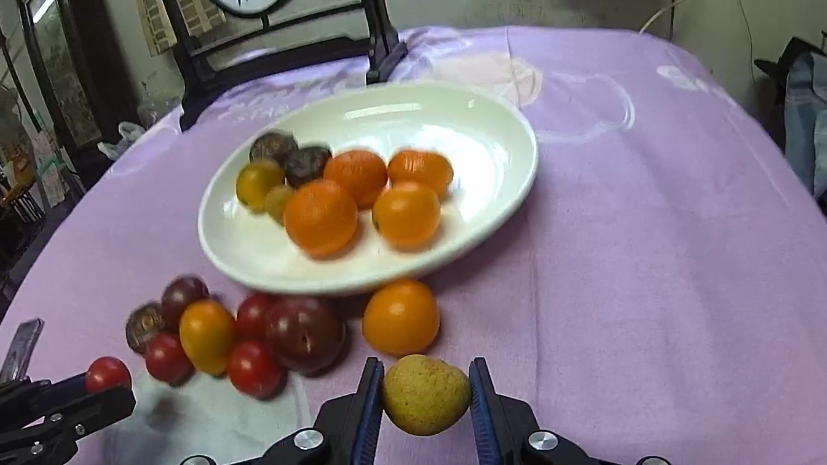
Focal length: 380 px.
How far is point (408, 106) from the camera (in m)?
0.334
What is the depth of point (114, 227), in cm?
33.5
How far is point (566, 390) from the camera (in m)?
0.161
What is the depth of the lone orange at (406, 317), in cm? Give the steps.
Physical size ~ 3.8 cm
Edge pixels: (361, 326), (439, 311)
Apparent size = sqrt((439 - 361)**2 + (326 - 311)**2) = 79 px
Distance = focal length * physical size / apparent size = 380 * 3.8 / 79 = 18.3 cm
